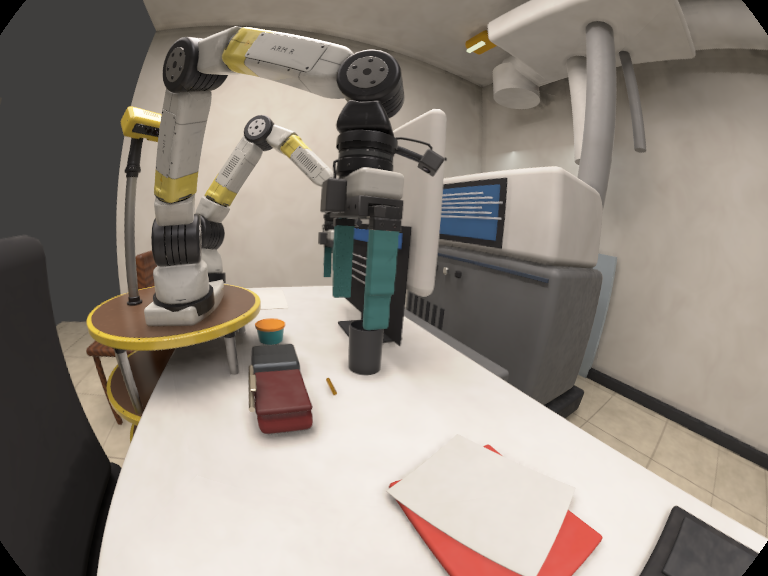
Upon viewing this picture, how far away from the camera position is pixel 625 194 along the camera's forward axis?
167.8 centimetres

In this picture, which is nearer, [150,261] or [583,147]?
[150,261]

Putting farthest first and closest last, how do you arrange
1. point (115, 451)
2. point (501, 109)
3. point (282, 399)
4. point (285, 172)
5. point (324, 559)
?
point (501, 109)
point (285, 172)
point (115, 451)
point (282, 399)
point (324, 559)

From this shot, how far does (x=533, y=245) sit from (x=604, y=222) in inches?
59.00

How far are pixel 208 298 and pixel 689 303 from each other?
2864 millimetres

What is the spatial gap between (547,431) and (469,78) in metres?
4.056

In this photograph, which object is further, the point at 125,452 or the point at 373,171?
the point at 125,452

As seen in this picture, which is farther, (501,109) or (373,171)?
(501,109)

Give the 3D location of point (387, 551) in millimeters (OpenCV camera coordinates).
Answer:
(5, 349, 249)

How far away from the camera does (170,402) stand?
46.6 centimetres

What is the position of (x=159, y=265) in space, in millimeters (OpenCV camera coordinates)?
(-514, -52, 488)

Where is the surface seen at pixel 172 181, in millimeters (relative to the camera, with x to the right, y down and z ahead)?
(-405, -204, 395)

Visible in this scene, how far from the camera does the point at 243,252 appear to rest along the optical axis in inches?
95.11

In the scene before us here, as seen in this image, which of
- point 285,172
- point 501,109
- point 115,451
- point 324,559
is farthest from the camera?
point 501,109

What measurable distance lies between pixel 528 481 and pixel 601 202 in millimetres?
1679

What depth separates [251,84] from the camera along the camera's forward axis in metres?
2.000

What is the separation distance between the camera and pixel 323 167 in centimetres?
74.1

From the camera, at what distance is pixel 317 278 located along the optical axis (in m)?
2.796

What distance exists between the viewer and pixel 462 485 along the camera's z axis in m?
0.350

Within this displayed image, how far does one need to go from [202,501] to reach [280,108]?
294.6 cm

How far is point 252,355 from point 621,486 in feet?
2.982

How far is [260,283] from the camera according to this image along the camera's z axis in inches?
100.58

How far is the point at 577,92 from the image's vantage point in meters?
1.416
